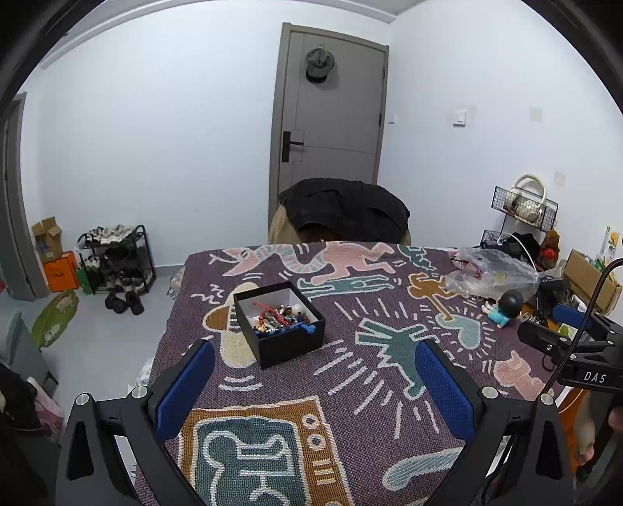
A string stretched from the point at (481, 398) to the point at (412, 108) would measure 178 cm.
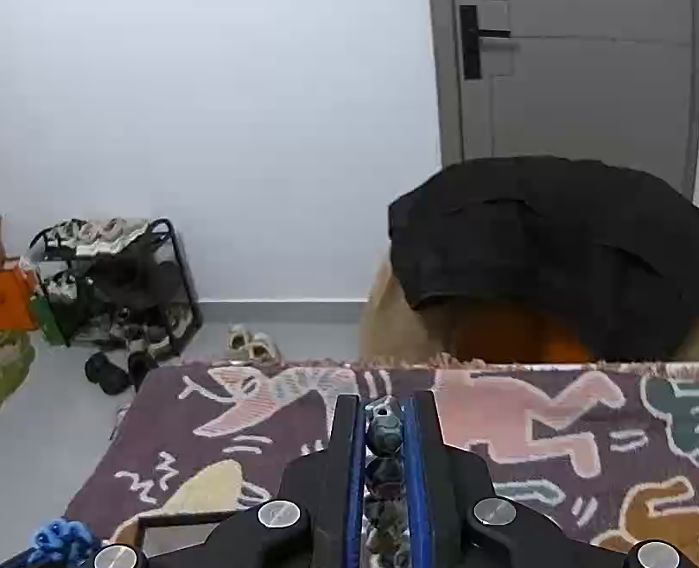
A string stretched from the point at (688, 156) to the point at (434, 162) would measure 89 cm.
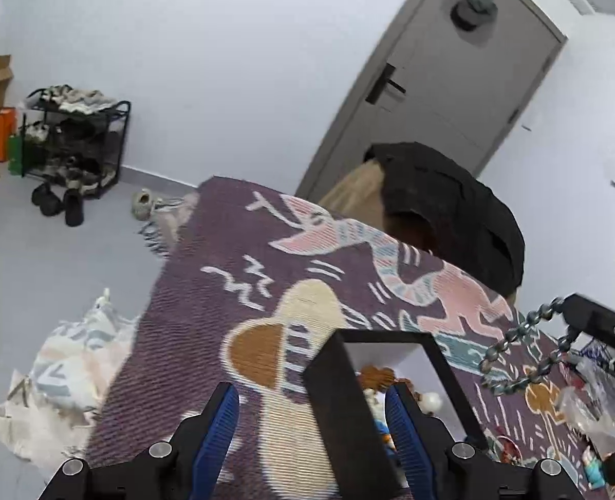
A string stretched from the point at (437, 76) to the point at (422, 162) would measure 107 cm.
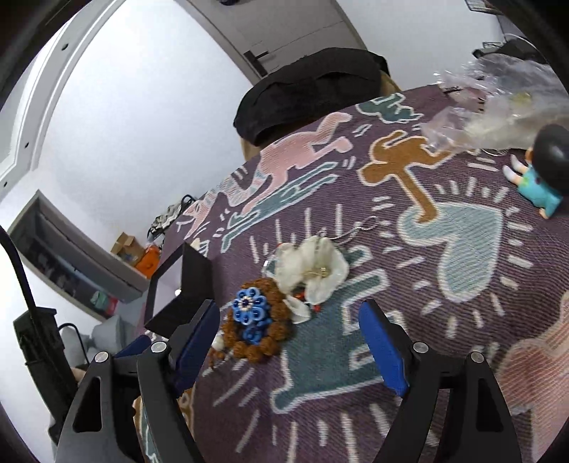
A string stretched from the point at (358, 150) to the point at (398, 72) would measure 112 cm.
